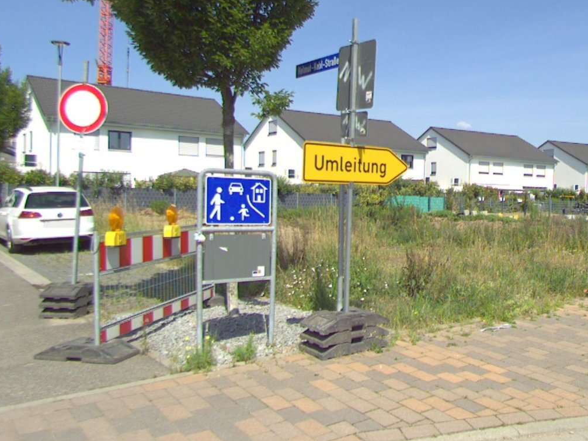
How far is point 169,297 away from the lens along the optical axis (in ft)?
27.2

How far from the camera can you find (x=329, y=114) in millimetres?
58205

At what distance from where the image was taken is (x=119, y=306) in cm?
781

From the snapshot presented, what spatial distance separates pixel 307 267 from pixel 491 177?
56946 millimetres

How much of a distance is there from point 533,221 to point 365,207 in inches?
422

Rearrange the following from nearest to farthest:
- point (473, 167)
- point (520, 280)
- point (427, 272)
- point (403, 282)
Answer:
1. point (403, 282)
2. point (520, 280)
3. point (427, 272)
4. point (473, 167)

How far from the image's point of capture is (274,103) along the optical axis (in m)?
5.82

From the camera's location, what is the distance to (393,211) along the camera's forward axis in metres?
36.0

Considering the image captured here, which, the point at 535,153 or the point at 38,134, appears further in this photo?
the point at 535,153

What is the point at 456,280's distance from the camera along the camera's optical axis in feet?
24.4

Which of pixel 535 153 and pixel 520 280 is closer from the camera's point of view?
pixel 520 280

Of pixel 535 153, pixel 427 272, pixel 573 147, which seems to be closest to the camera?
pixel 427 272

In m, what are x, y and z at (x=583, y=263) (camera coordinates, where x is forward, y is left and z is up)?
(9.28, -4.93, -0.71)

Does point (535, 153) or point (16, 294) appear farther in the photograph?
point (535, 153)

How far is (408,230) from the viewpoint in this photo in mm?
33506

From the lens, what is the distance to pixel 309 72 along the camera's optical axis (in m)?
6.77

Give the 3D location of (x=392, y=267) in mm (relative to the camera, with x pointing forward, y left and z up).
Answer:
(8097, -1406, -645)

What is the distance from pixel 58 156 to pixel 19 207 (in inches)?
1151

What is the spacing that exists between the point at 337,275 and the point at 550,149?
74.1m

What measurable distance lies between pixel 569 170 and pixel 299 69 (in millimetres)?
72357

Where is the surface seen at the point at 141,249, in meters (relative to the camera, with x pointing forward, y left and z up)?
(6.10, 1.48, -0.27)

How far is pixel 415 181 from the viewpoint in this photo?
47016mm

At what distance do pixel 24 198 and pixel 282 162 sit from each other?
134 ft
